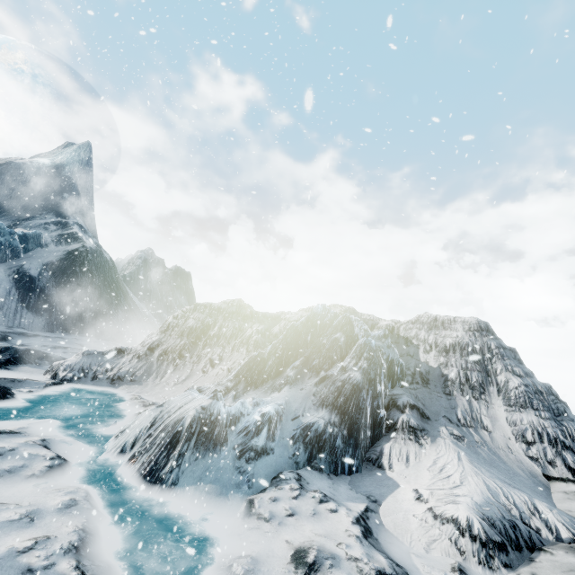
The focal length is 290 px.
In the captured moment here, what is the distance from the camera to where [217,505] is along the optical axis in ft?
17.3

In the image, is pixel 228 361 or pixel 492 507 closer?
pixel 492 507

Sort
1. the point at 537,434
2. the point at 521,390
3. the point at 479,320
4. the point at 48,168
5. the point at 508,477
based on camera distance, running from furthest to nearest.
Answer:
the point at 48,168, the point at 479,320, the point at 521,390, the point at 537,434, the point at 508,477

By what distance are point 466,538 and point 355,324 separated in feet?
27.6

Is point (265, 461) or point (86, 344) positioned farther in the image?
point (86, 344)

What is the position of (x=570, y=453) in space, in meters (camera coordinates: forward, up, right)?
(8.19, -4.72, 8.07)

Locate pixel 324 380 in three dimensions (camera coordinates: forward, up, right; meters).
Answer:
(10.25, -3.32, 1.33)

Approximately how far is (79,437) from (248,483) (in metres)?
4.78

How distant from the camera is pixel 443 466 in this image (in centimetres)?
718

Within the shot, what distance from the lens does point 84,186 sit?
5284 centimetres

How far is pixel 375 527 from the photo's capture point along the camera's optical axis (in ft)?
17.4

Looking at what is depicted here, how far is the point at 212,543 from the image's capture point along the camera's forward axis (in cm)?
454

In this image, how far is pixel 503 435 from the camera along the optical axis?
8.91 m

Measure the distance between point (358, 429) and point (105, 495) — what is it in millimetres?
6166

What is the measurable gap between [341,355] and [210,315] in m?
8.35

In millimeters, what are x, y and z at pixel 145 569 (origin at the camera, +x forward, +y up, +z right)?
(3988, -3907, -1963)

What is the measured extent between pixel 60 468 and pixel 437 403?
34.6 ft

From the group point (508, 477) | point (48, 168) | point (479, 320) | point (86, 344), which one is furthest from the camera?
point (48, 168)

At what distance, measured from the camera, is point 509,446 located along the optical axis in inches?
338

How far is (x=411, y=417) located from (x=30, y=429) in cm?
1021

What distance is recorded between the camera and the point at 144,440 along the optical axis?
265 inches

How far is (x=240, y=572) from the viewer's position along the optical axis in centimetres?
383

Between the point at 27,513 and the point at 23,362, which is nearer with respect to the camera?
the point at 27,513
